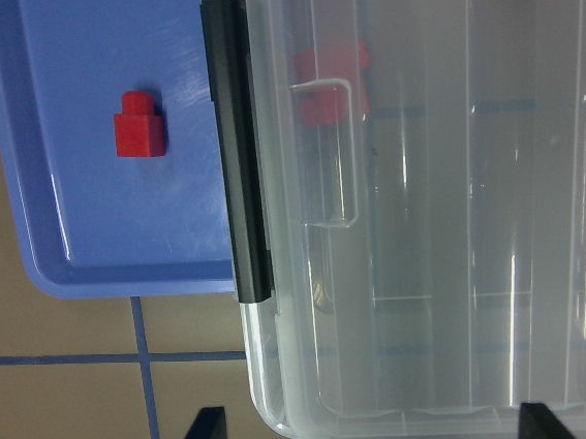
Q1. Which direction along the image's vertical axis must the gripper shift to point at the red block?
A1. Up.

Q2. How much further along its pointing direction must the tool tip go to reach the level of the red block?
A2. Approx. 27.5 cm.

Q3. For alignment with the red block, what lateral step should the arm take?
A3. 18.4 cm left.

